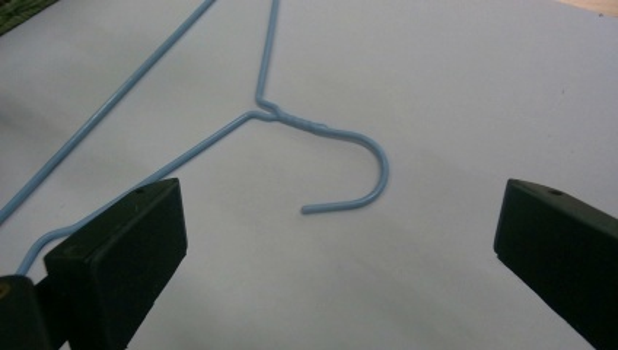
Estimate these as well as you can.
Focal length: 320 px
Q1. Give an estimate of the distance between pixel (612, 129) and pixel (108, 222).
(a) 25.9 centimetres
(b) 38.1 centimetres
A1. a

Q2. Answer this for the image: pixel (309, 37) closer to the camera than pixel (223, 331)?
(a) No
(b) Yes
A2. a

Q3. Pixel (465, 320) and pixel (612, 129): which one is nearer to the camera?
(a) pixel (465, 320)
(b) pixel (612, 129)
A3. a

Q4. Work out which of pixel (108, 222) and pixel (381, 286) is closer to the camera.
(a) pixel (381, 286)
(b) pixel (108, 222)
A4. b

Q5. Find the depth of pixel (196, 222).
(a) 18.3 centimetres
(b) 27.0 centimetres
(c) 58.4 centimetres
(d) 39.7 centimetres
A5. a

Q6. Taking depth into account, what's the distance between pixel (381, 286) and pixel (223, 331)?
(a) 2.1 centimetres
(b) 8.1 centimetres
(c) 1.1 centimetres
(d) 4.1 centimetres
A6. b

